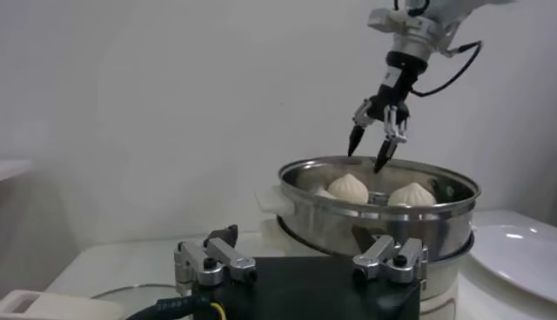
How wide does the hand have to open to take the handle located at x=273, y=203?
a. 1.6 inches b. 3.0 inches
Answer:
a
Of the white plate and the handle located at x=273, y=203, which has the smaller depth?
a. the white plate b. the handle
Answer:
b
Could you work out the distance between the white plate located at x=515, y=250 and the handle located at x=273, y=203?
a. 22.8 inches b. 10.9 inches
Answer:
a
